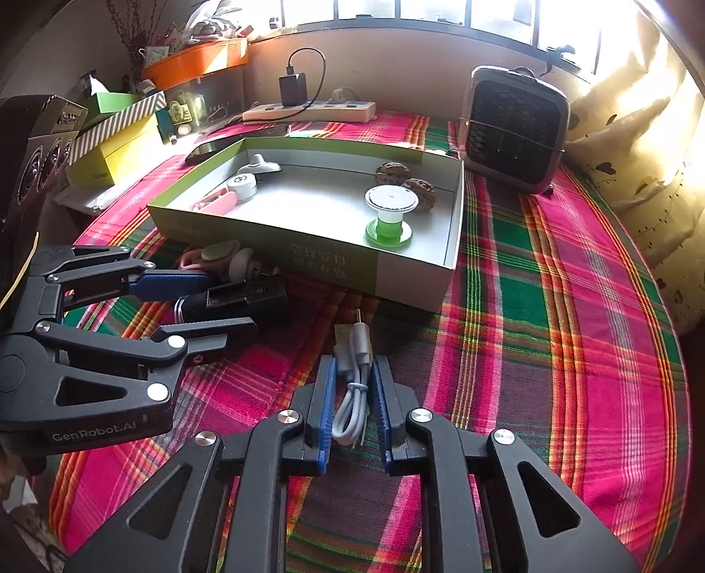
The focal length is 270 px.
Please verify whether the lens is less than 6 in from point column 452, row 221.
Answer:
no
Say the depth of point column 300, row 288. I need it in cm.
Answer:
~16.0 cm
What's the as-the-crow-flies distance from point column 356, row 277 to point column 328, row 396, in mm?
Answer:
~73 mm
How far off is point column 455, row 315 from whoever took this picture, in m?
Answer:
~0.146 m
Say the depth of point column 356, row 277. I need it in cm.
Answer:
~14.7 cm
